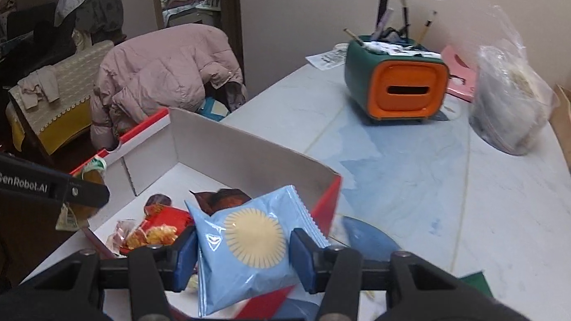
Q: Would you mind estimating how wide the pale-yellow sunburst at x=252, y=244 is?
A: roughly 1.0 inches
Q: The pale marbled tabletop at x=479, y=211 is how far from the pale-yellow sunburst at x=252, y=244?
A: roughly 17.6 inches
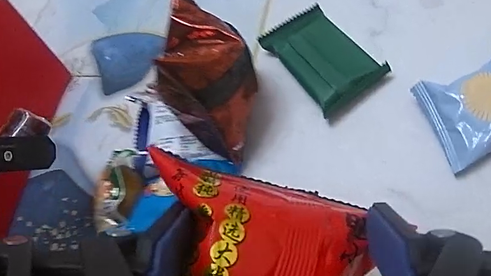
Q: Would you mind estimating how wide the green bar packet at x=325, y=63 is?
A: roughly 1.9 inches
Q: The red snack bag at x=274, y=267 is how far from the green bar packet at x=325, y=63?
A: roughly 7.9 inches
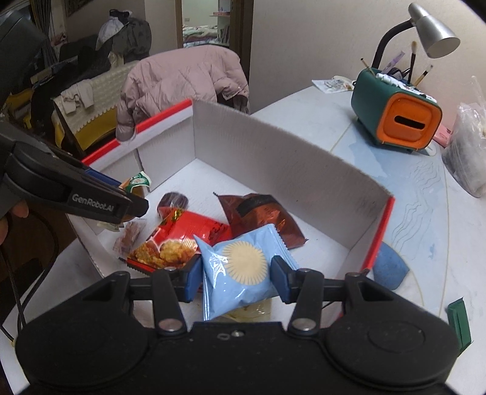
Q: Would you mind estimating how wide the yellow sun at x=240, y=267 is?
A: roughly 1.0 inches
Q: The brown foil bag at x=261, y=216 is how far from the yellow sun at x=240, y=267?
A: roughly 3.5 inches
